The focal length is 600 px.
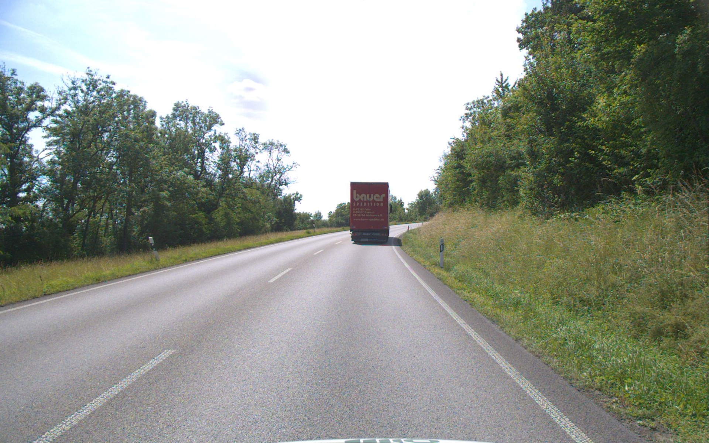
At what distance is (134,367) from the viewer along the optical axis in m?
6.25

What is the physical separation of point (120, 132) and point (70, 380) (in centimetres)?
4603

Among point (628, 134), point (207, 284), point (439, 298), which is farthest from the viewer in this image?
point (628, 134)

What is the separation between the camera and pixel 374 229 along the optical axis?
39.2 meters

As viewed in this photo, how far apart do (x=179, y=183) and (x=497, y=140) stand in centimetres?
4679

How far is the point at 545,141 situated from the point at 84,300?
14.2m

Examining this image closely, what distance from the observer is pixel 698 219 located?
8.82 metres

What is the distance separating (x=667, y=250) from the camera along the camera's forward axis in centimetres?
941

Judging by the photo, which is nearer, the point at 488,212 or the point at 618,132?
the point at 618,132

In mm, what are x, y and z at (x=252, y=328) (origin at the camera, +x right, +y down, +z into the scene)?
(-1556, 1517, 8584)

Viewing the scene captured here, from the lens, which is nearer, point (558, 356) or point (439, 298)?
point (558, 356)

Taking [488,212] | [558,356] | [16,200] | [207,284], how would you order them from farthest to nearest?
1. [16,200]
2. [488,212]
3. [207,284]
4. [558,356]

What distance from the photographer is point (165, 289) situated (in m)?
13.4

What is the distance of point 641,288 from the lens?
901 cm

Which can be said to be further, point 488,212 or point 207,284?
point 488,212

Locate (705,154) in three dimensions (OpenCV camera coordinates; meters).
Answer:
(6.75, -1.18, 11.66)

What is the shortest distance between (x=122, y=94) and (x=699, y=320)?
164 ft

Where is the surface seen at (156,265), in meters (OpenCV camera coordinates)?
(-6.60, 1.46, 19.25)

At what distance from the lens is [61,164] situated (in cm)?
4582

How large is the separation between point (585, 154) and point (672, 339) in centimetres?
1055

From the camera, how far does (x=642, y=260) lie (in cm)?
952

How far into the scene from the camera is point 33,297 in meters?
11.9

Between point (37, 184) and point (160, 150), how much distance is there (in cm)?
1642
